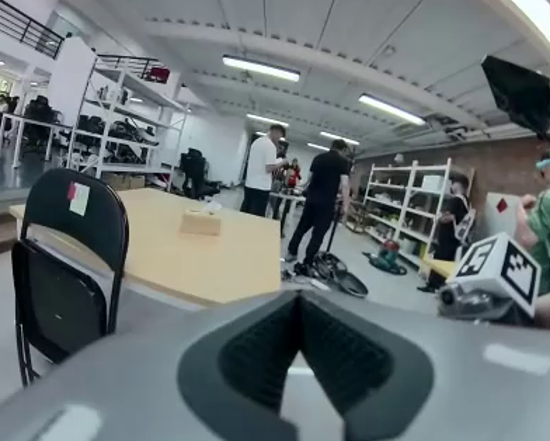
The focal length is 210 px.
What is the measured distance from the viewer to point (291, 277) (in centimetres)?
221.8

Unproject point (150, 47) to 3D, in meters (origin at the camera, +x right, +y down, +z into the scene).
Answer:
(-2.180, -2.805, 2.595)

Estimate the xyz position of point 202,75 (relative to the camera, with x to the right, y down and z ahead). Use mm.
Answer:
(-1693, -3190, 3971)

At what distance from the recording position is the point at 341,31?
1791mm

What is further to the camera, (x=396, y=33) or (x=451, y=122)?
(x=451, y=122)

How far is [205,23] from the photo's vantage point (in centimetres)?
215.1

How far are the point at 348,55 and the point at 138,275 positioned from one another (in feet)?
10.540

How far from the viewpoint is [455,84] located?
1966 millimetres

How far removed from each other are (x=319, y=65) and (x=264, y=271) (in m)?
2.925

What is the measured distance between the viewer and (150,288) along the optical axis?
504 millimetres

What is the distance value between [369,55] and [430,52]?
78.5cm

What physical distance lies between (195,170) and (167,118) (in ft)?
5.405

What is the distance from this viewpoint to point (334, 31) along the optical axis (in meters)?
1.829

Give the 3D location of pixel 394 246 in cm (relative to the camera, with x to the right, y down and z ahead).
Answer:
(196.0, 47.6, 320.6)

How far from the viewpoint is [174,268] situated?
602mm

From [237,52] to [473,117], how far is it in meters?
4.181

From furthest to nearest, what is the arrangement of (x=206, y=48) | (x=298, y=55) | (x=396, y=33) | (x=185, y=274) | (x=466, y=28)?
(x=206, y=48)
(x=298, y=55)
(x=396, y=33)
(x=466, y=28)
(x=185, y=274)

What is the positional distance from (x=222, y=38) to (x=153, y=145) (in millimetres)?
1995

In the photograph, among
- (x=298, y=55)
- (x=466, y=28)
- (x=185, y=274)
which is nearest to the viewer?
(x=185, y=274)

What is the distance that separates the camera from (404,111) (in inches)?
105.70

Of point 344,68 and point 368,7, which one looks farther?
point 344,68

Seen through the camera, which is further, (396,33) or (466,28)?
(396,33)

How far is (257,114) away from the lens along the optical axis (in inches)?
199.23
